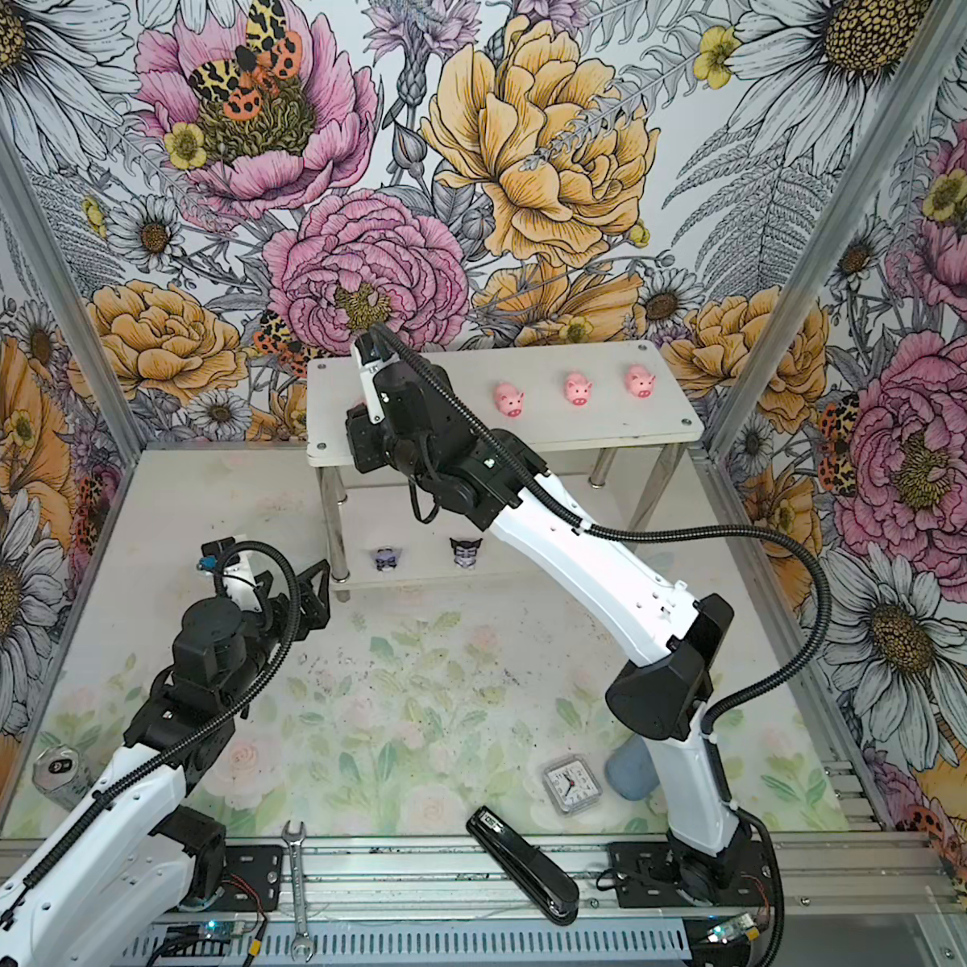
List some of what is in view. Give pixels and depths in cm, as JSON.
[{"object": "black white kuromi toy", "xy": [463, 554], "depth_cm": 93.8}]
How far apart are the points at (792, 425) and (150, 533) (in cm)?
113.4
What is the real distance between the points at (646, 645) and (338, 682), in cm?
52.8
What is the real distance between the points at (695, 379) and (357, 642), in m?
0.800
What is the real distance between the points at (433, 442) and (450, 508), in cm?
6.1
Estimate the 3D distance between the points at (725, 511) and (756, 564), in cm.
11.4
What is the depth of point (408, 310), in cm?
104.2
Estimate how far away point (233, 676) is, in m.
0.611
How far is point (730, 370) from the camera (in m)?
1.150
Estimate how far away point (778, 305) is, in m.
1.037
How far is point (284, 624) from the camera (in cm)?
70.1
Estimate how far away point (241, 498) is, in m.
1.138
